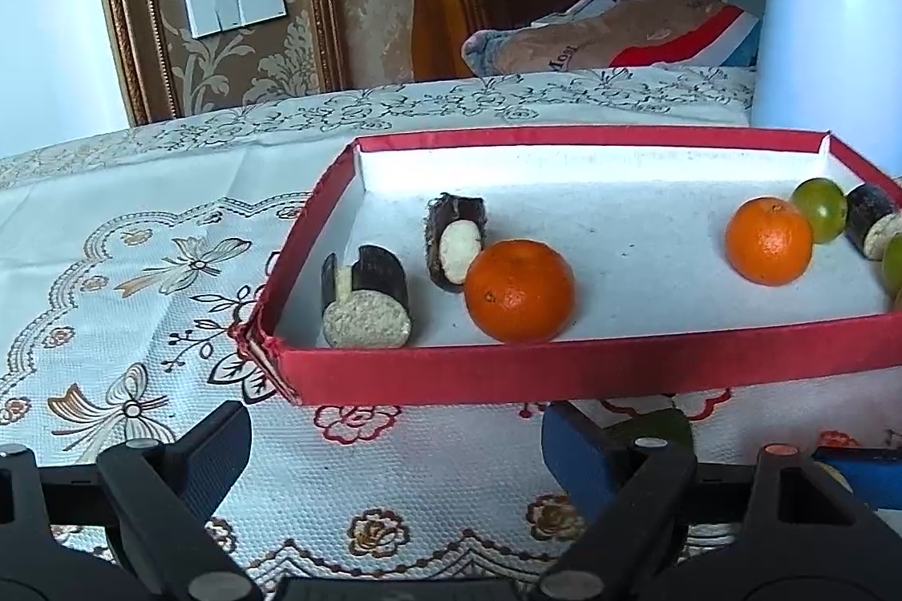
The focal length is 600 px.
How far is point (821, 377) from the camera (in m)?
0.188
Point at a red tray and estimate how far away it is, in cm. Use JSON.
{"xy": [637, 206], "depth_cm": 31.5}
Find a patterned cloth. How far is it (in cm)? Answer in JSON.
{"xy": [53, 300], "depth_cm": 29.5}
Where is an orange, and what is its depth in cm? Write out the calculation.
Position in the image: (516, 288)
Edges: (463, 291), (574, 291)
Span in the image = 574 - 463 = 111 px
True span ≈ 4.2 cm
Distance from the camera = focal length · true span / span in the image = 600 · 4.2 / 111 = 22.7 cm
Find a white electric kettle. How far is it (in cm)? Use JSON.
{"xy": [851, 54], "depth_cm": 31.1}
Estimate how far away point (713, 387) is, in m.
0.192
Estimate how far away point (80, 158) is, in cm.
52.3
